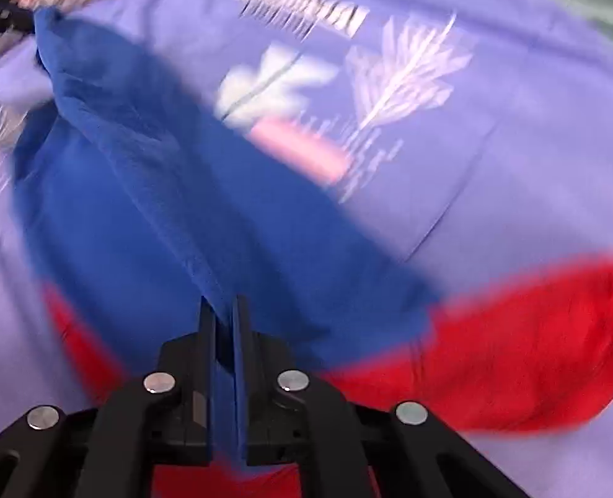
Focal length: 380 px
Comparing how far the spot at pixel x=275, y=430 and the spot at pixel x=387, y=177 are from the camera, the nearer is the spot at pixel x=275, y=430.
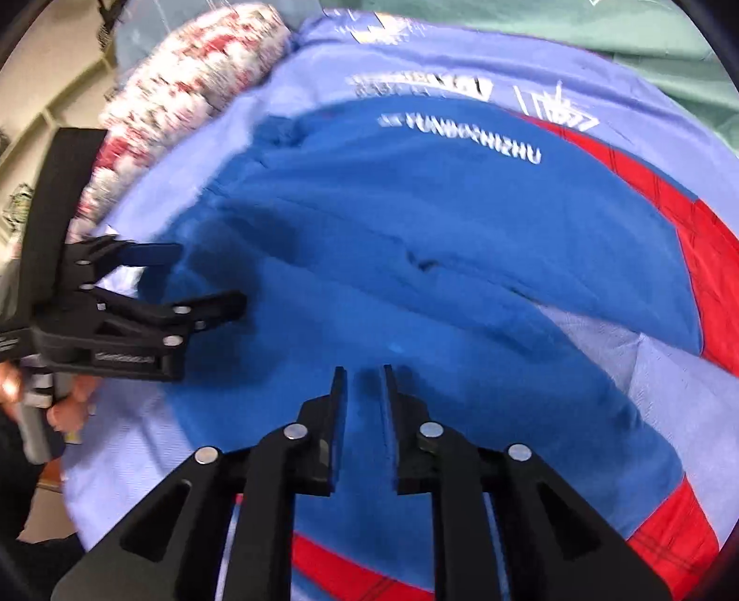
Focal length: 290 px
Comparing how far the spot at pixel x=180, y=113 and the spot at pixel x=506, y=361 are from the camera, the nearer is the spot at pixel x=506, y=361.
